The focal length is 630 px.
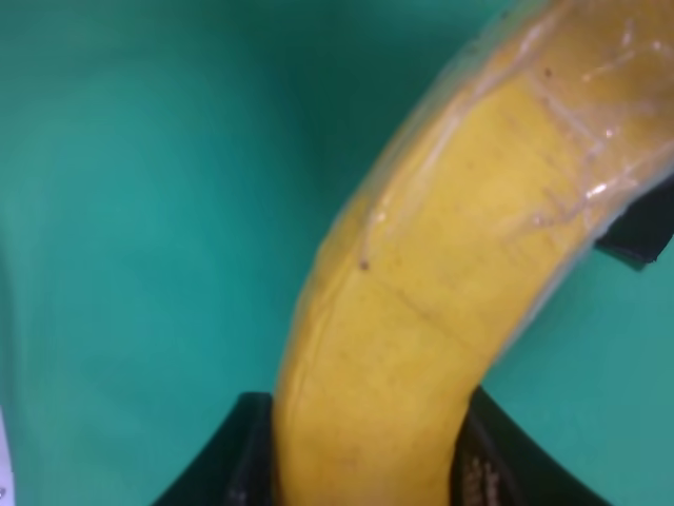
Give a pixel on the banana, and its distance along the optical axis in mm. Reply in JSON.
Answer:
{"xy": [442, 307], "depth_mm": 97}

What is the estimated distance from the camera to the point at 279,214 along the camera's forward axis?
0.835 ft

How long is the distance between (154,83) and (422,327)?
18.9 cm

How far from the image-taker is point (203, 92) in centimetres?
25.0

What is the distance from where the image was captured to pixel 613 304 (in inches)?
10.33

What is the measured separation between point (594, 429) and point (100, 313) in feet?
0.678

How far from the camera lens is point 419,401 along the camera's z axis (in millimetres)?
100

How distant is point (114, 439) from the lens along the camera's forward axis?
258 millimetres

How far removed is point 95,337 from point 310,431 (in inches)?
7.10

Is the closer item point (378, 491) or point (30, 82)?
point (378, 491)

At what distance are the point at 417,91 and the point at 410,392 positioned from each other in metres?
0.179

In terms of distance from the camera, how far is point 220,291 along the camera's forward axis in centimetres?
25.6

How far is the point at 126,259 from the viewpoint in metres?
0.253

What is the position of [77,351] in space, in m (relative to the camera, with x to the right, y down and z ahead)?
(-0.102, 0.037, 0.254)

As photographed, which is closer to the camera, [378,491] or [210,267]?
[378,491]

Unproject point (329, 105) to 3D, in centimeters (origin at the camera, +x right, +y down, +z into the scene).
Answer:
(-0.2, -6.0, 25.2)

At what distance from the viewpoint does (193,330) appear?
0.256 m

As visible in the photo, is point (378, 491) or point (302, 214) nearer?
point (378, 491)
